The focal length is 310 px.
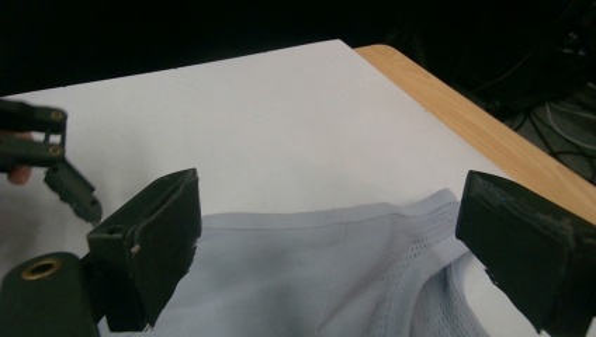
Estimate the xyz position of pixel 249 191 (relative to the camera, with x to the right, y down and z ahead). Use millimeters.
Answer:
(-41, 20, 263)

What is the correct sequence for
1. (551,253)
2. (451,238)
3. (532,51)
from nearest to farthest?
(551,253)
(451,238)
(532,51)

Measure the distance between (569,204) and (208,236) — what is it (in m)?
0.337

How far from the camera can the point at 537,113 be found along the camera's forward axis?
4.790 ft

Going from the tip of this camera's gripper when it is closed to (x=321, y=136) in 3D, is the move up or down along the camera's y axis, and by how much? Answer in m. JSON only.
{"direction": "up", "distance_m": 0.039}

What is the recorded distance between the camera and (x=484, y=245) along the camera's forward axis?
0.270ft

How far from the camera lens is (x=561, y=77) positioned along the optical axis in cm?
140.0

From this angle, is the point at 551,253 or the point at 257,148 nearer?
the point at 551,253

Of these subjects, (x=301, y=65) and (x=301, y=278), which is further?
(x=301, y=65)

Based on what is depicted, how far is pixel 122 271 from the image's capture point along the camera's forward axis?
0.197 ft

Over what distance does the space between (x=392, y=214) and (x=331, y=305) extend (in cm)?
7.4

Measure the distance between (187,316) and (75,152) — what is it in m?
0.213

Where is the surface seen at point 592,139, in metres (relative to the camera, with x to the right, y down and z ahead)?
(1.299, -0.125, 1.339)

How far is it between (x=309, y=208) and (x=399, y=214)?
7.7 centimetres

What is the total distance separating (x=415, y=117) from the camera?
348 mm

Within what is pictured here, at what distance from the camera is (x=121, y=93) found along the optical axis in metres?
0.350

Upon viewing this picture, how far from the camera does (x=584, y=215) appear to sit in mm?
286

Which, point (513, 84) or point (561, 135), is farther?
point (561, 135)

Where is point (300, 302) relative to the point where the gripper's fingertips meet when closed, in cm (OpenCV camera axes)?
(-0.7, 6.3, 4.5)

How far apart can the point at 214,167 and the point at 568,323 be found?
0.257 metres

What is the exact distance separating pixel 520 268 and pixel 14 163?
22.3cm

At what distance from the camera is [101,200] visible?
9.79 inches

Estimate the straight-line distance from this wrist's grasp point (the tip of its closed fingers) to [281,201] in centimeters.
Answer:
14.8

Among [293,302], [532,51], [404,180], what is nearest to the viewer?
[293,302]

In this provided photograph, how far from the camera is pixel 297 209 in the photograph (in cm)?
25.2

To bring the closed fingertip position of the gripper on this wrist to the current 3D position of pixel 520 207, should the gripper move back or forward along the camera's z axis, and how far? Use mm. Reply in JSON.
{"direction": "back", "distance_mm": 42}

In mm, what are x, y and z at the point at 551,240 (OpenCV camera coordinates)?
(52, 15, 62)
